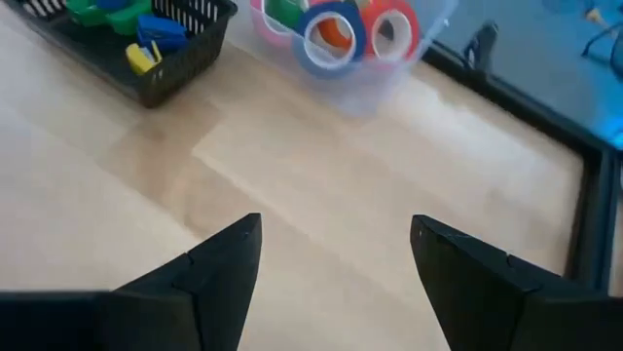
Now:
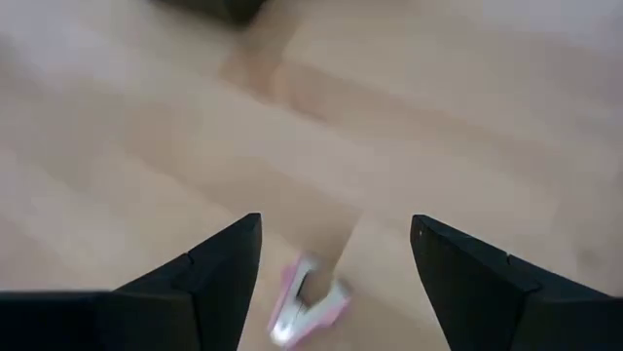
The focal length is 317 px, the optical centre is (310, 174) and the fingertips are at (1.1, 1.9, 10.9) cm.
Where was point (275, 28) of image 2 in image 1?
[191, 120]
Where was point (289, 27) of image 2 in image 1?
[206, 123]
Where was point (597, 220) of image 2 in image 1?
out of view
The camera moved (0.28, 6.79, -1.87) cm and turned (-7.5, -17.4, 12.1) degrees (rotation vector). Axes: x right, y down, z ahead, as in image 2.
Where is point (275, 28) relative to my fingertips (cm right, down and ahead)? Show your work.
Match in image 1: (191, 120)
Lens distortion: small
Corrected for the turn = (191, 120) rotated by (7.5, 17.4, -12.1) degrees = (278, 97)
Disparity in y = 97 - 28 = 69 px
Pixels from centre = 97 - 174 = -77 px
Depth = (focal length * move down - pixels from centre * move ahead) / disparity = (317 * 6.79 - (-77) * (-1.87)) / 69 = (2152.43 - 143.99) / 69 = 2008.44 / 69 = 29.1 cm
Right of the camera = (x - centre x) * depth / focal length = (275 - 310) * 29.1 / 317 = -3.2 cm
Down from the camera = (y - centre y) * depth / focal length = (28 - 174) * 29.1 / 317 = -13.4 cm
From the fingertips = (right, down, depth) - fingertips = (-3.2, -13.4, 29.1) - (1.1, 1.9, 10.9) = (-4.3, -15.3, 18.2) cm
Would closing now pinch that exact spot? no
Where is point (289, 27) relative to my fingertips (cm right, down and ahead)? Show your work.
Match in image 1: (206, 123)
Lens distortion: small
Corrected for the turn = (206, 123) rotated by (7.5, 17.4, -12.1) degrees = (292, 96)
Disparity in y = 96 - 27 = 69 px
Pixels from centre = 96 - 174 = -78 px
Depth = (focal length * move down - pixels from centre * move ahead) / disparity = (317 * 6.79 - (-78) * (-1.87)) / 69 = (2152.43 - 145.86) / 69 = 2006.57 / 69 = 29.1 cm
Right of the camera = (x - centre x) * depth / focal length = (289 - 310) * 29.1 / 317 = -1.9 cm
Down from the camera = (y - centre y) * depth / focal length = (27 - 174) * 29.1 / 317 = -13.5 cm
From the fingertips = (right, down, depth) - fingertips = (-1.9, -13.5, 29.1) - (1.1, 1.9, 10.9) = (-3.0, -15.4, 18.2) cm
Would closing now pinch that exact spot? no
